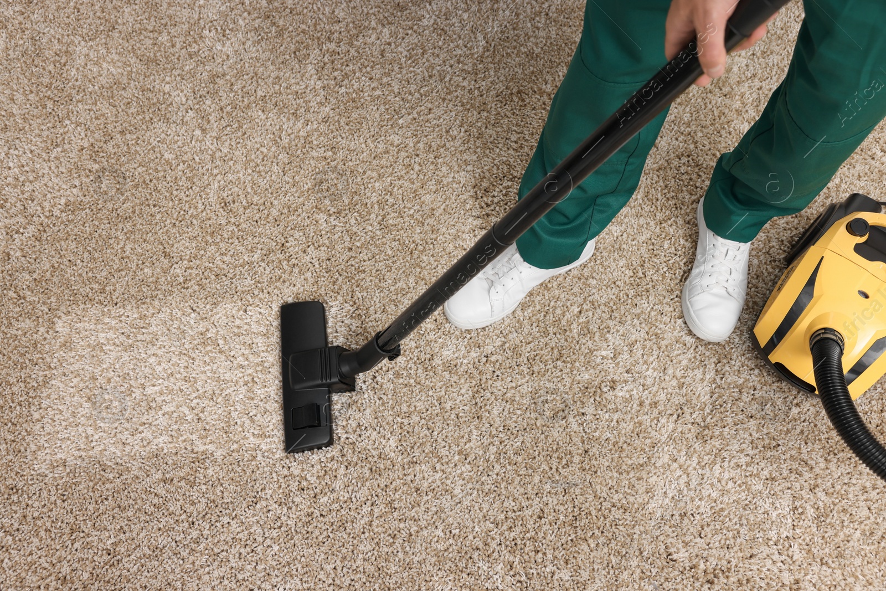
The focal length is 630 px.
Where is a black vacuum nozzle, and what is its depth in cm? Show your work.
Pixel: (315, 374)
Edges: (310, 448), (321, 303)
Apparent span = √((321 − 310)² + (448 − 303)²) = 145 px
Real span ≈ 25.1 cm
Depth = focal length × real span / apparent span = 630 × 25.1 / 145 = 109.1 cm
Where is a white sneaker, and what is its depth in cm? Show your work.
Pixel: (500, 288)
Edges: (447, 316), (593, 240)
Apparent span = √((593 − 447)² + (316 − 240)²) = 165 px
Real span ≈ 30.1 cm
Depth = focal length × real span / apparent span = 630 × 30.1 / 165 = 114.9 cm
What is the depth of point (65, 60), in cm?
135.2
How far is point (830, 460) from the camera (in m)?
1.10
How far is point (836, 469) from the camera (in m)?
1.09
